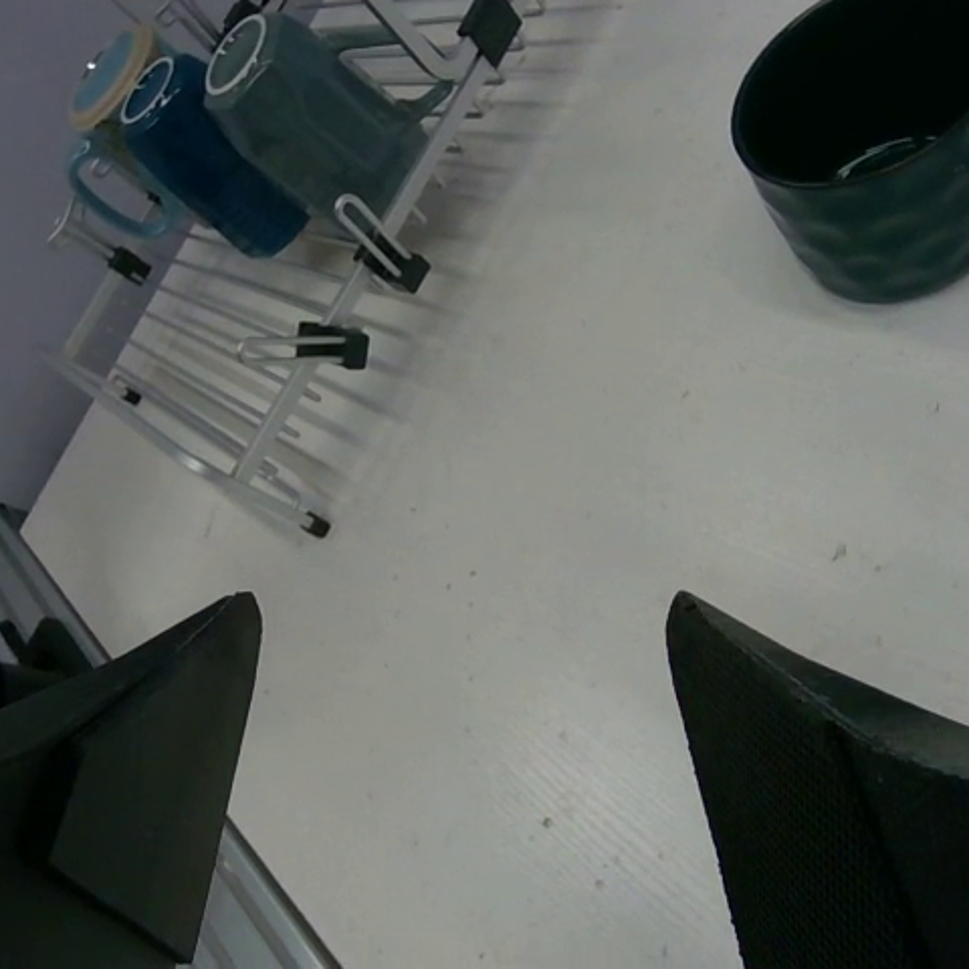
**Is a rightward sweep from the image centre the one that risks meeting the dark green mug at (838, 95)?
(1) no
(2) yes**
2

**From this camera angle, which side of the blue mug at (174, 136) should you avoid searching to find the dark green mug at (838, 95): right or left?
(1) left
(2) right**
1

